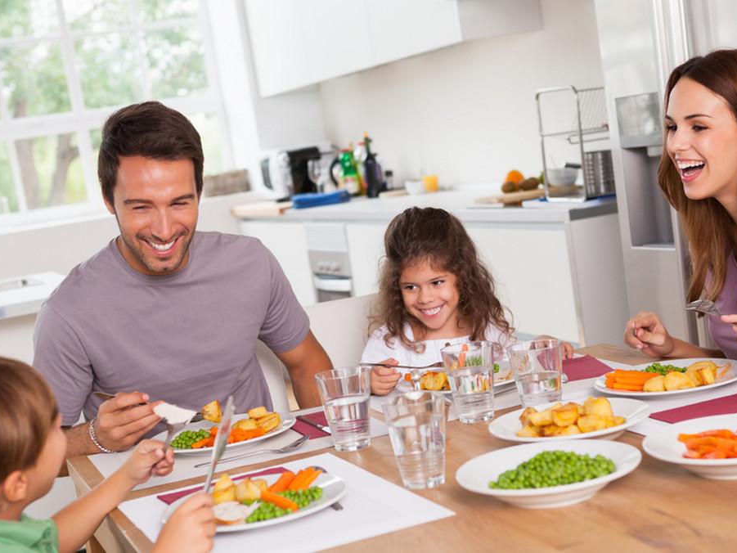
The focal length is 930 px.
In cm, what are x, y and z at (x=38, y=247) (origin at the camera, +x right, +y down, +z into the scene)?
(-201, -18, 568)

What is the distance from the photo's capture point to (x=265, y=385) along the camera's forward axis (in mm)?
2138

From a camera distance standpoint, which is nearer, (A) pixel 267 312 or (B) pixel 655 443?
(B) pixel 655 443

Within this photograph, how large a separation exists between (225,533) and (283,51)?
16.1 feet

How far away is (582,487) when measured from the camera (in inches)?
39.4

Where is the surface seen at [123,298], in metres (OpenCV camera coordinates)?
(-0.51, 0.05, 1.92)

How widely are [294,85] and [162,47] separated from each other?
1.31 metres

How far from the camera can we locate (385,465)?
4.24 feet

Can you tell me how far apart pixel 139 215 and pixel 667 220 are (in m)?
1.79

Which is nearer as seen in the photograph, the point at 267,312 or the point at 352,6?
the point at 267,312

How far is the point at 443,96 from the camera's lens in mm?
4870

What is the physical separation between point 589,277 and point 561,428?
76.9 inches

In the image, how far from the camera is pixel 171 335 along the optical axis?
1952 mm

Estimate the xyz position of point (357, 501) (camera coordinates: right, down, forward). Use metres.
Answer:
(-0.01, 0.28, 1.15)

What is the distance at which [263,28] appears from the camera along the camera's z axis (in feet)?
19.5

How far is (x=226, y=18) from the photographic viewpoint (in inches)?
249

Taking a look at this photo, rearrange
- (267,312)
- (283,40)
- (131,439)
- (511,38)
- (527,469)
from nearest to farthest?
(527,469), (131,439), (267,312), (511,38), (283,40)

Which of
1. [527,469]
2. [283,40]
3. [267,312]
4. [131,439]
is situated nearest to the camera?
[527,469]

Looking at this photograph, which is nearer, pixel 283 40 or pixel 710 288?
pixel 710 288

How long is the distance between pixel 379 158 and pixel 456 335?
3.57m

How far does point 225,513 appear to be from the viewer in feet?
3.64

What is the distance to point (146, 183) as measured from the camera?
1.86 metres

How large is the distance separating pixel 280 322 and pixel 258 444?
587 millimetres
